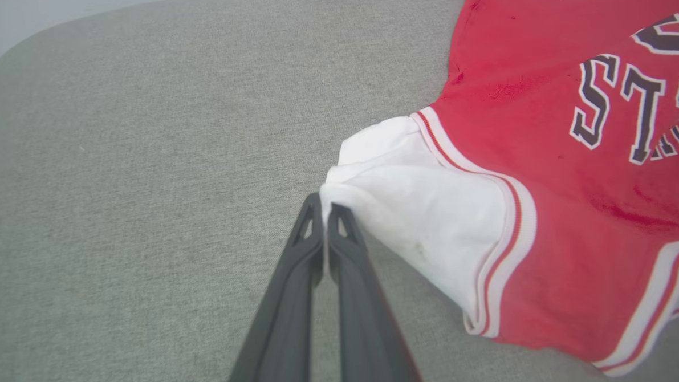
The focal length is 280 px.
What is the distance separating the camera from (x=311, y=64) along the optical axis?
0.244m

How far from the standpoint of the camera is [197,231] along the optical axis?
17.4cm

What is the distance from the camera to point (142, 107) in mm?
226

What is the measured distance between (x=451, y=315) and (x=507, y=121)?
13.5 cm

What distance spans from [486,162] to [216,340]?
0.188m

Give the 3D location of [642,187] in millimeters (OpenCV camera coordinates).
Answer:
(181, -2, 157)

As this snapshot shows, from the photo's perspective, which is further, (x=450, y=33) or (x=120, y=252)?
(x=450, y=33)

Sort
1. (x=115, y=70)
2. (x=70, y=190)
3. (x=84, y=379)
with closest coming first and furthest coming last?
(x=84, y=379)
(x=70, y=190)
(x=115, y=70)

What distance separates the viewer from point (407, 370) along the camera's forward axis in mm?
53

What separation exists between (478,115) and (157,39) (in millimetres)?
320

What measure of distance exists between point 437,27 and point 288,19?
0.154m

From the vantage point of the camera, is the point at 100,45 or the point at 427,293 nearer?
the point at 427,293

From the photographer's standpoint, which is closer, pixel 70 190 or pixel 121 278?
pixel 121 278

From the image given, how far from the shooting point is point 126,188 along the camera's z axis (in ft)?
0.621

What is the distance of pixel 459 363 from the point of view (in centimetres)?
14.9

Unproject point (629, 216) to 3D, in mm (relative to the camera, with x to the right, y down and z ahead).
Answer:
(168, 15, 153)

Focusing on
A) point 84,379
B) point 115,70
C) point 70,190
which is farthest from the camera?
point 115,70

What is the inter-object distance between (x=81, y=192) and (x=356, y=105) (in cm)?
20.8

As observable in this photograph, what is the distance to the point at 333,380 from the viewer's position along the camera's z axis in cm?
14.7

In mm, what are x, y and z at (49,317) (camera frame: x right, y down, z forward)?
(-168, 74, 154)

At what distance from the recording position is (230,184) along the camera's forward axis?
18.7 cm

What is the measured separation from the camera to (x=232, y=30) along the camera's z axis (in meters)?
0.281

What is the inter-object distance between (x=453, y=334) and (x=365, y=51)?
23.2 cm
